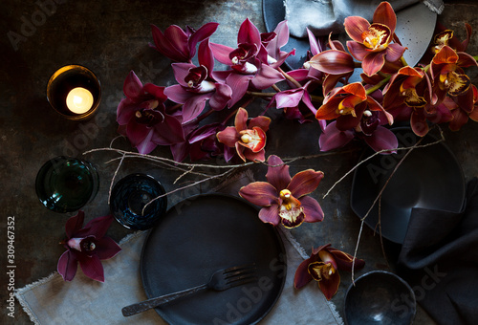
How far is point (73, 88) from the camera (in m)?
0.984
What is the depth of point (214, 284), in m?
0.992
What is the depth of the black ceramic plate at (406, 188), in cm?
98.8
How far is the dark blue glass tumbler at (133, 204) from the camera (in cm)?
97.7
